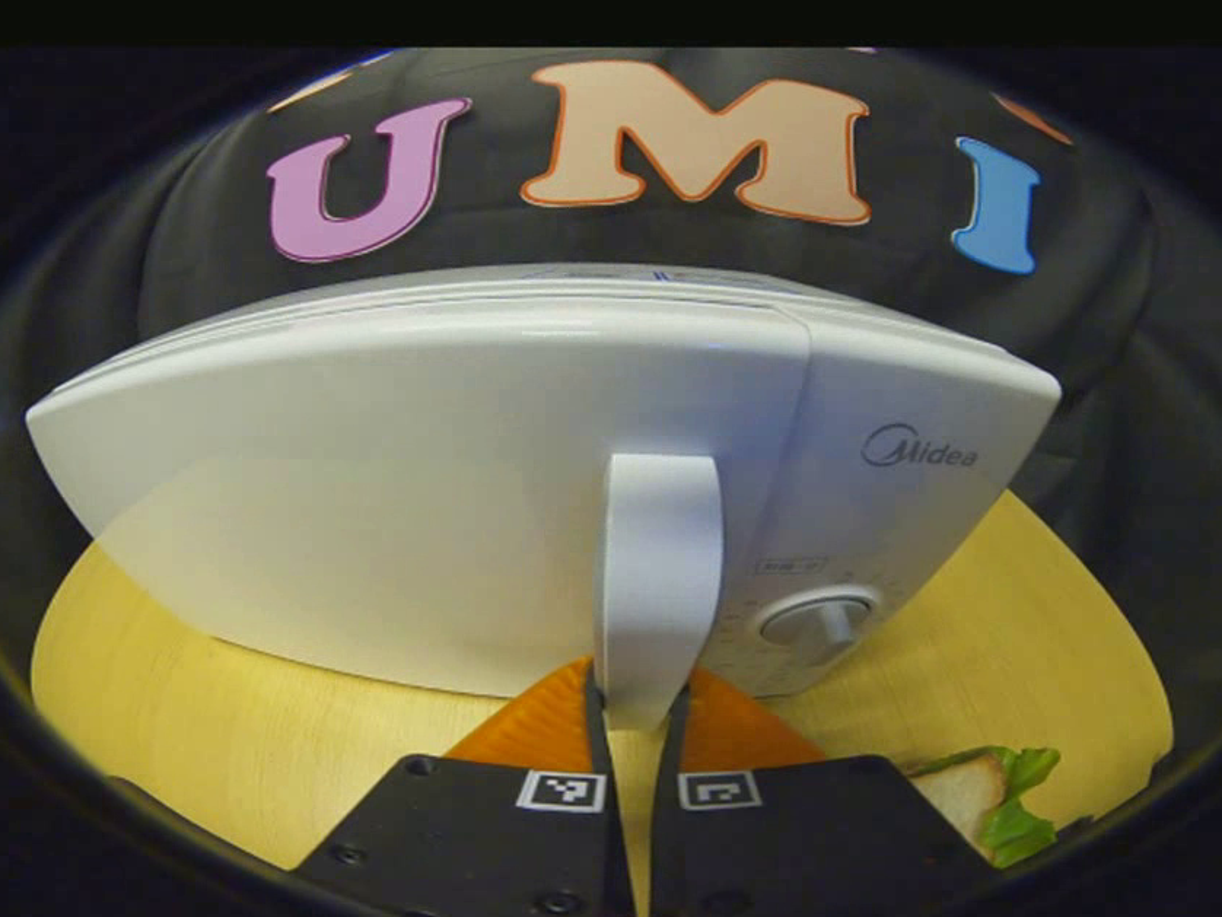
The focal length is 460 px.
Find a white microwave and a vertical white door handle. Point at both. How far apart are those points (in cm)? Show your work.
White microwave: pixel (406, 510), depth ≈ 11.9 cm
Vertical white door handle: pixel (661, 553), depth ≈ 9.5 cm
Difference across the image ≈ 7.1 cm
Depth difference = 11.9 − 9.5 = 2.4 cm
Total distance = √(difference across the image² + depth difference²) = √(7.1² + 2.4²) = 7.5 cm
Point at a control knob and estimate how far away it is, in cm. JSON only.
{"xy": [821, 618], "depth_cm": 14.6}
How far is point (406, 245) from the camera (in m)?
0.39
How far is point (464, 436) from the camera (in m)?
0.10
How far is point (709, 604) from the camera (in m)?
0.10
